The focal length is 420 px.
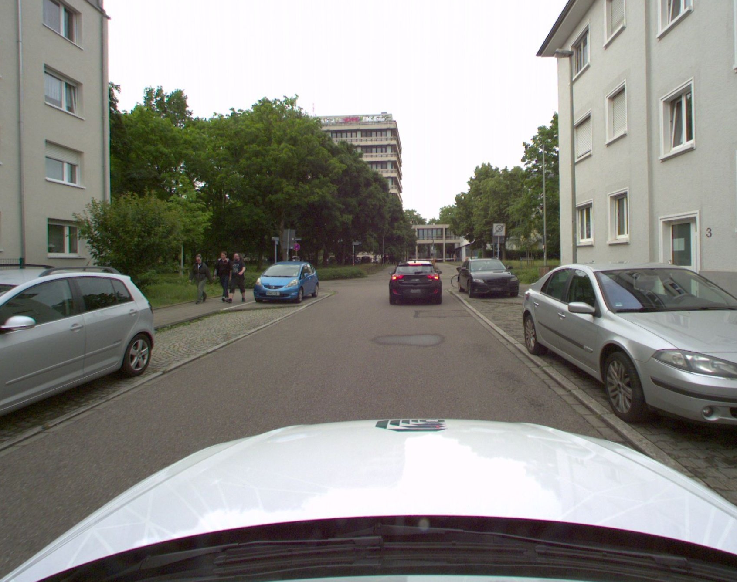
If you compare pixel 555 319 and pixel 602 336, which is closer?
pixel 602 336

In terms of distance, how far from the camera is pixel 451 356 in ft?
21.4

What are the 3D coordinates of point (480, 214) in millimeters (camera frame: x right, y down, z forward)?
(15765, -10329, 56311)

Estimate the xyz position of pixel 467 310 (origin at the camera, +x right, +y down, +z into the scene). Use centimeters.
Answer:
(292, 56, 1203)

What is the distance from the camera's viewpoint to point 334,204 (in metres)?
36.8

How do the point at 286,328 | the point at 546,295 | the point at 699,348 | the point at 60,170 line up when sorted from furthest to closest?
the point at 60,170 > the point at 286,328 > the point at 546,295 > the point at 699,348

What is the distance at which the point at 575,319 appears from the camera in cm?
471

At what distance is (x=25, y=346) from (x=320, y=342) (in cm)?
445

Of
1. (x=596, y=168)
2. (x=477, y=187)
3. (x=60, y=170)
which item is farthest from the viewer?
(x=477, y=187)

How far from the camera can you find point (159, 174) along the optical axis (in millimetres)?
30860

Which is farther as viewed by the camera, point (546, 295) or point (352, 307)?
point (352, 307)

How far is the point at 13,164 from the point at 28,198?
3.83ft

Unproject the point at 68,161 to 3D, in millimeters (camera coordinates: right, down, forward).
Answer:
(-11528, -5024, 17216)

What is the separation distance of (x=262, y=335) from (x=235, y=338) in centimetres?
55

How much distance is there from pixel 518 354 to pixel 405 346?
190 cm

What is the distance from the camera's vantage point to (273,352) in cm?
756

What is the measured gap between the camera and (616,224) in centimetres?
1252

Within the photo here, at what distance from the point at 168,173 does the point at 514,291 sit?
106ft

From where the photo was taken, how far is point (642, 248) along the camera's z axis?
10789 mm

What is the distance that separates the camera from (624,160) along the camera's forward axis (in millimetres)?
11500

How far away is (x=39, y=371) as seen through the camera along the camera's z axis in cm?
491

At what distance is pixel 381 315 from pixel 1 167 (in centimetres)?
1322
